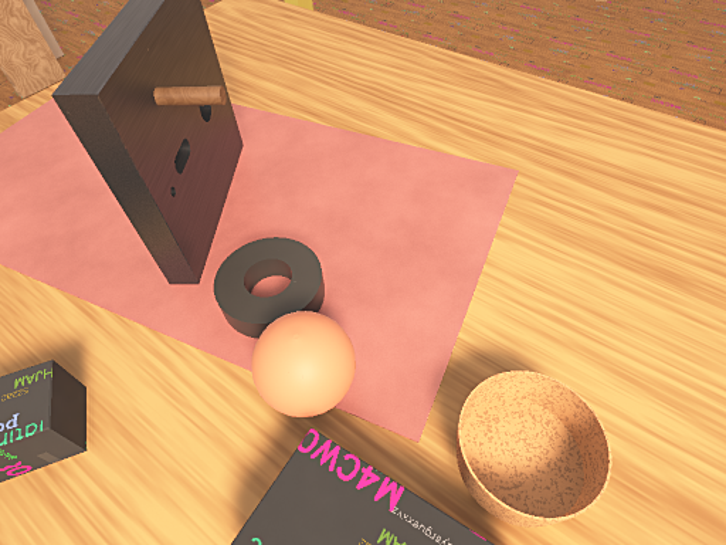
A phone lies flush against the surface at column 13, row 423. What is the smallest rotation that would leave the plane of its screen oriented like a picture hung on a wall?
About 90°.
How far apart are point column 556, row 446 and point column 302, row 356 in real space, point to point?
About 5.7 in.
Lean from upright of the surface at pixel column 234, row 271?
About 90°.
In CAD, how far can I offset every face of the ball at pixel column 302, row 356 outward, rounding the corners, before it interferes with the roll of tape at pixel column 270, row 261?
About 0.5 in.
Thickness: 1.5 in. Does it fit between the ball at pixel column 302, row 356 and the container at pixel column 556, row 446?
Yes.
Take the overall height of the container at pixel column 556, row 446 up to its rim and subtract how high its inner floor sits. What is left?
About 1.1 in.
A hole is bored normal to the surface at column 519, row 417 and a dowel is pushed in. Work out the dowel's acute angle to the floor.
About 90°.
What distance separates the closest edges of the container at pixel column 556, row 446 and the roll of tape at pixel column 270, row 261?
About 4.4 in.
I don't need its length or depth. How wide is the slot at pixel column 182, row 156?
About 0.5 in.
